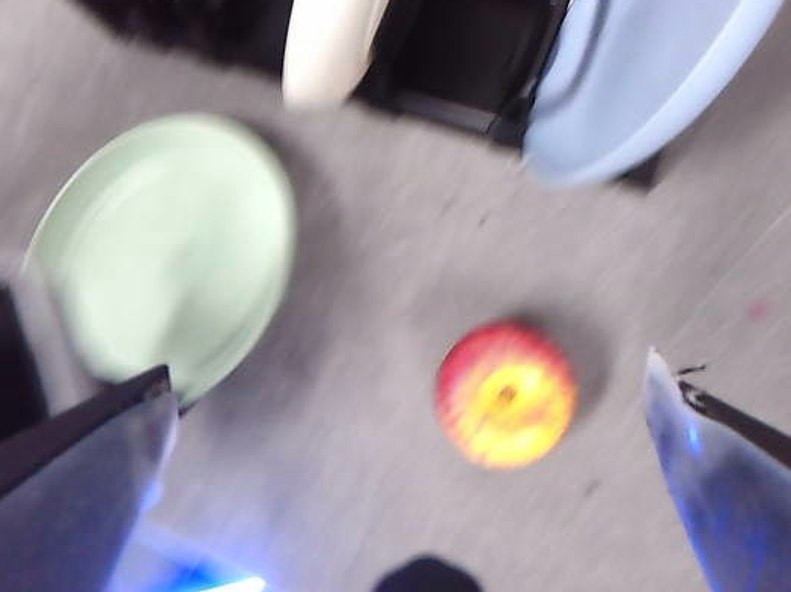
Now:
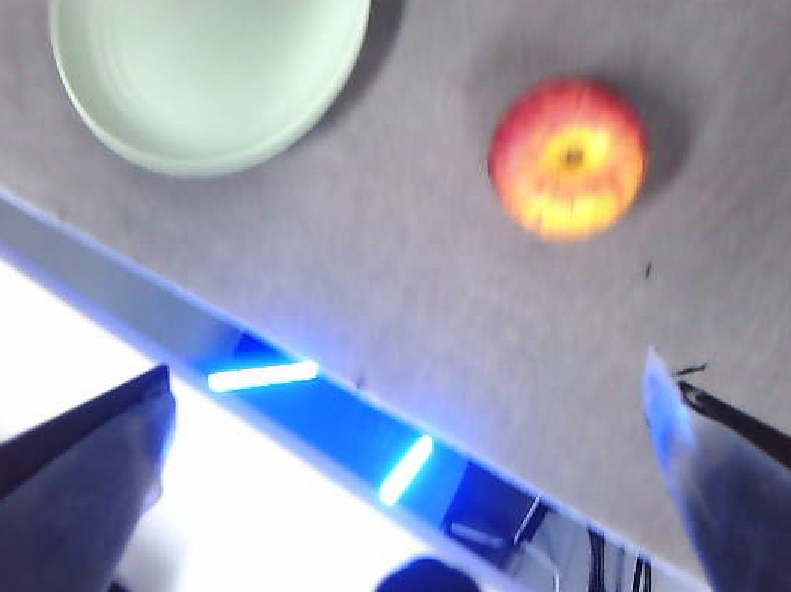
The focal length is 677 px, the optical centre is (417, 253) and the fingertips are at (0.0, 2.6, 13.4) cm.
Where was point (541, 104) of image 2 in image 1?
[477, 347]
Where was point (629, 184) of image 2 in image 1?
[561, 414]
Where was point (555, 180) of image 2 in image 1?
[495, 415]
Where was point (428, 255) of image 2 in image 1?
[388, 482]
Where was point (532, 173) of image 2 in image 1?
[475, 410]
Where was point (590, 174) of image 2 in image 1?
[527, 407]
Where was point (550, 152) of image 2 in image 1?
[489, 391]
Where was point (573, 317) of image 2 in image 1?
[527, 538]
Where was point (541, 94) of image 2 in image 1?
[476, 337]
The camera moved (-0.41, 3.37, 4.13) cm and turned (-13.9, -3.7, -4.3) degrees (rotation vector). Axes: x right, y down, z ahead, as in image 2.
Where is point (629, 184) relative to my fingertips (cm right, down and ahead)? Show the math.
In image 1: (561, 414)
Lens distortion: small
With the camera's turn undone = (561, 414) rotated by (13.9, 3.7, 4.3) degrees = (596, 260)
Shift in y = 260 − 184 = 76 px
Pixels from centre = 260 − 253 = 7 px
Depth = (focal length × move down − pixels from centre × move ahead) ÷ shift = (677 × 3.37 − 7 × 4.13) ÷ 76 = (2281.49 − 28.91) ÷ 76 = 2252.58 ÷ 76 = 29.6 cm
Right of the camera = (x − centre x) × depth ÷ focal length = (629 − 417) × 29.6 ÷ 677 = 9.3 cm
Down from the camera = (y − centre y) × depth ÷ focal length = (184 − 253) × 29.6 ÷ 677 = -3.0 cm
Offset = (right, down, depth) − fingertips = (9.3, -3.0, 29.6) − (0.0, 2.6, 13.4) = (9.3, -5.6, 16.2) cm
Would the fingertips close on that exact spot? no
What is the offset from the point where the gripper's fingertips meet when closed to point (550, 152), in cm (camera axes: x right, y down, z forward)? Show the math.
In image 1: (489, 391)
Lens distortion: small
With the camera's turn undone = (489, 391) rotated by (13.9, 3.7, 4.3) degrees = (527, 232)
Shift in y = 232 − 152 = 80 px
Pixels from centre = 232 − 253 = -21 px
Depth = (focal length × move down − pixels from centre × move ahead) ÷ shift = (677 × 3.37 − (-21) × 4.13) ÷ 80 = (2281.49 − (-86.73)) ÷ 80 = 2368.22 ÷ 80 = 29.6 cm
Right of the camera = (x − centre x) × depth ÷ focal length = (550 − 417) × 29.6 ÷ 677 = 5.8 cm
Down from the camera = (y − centre y) × depth ÷ focal length = (152 − 253) × 29.6 ÷ 677 = -4.4 cm
Offset = (right, down, depth) − fingertips = (5.8, -4.4, 29.6) − (0.0, 2.6, 13.4) = (5.8, -7.0, 16.2) cm
Would the fingertips close on that exact spot? no
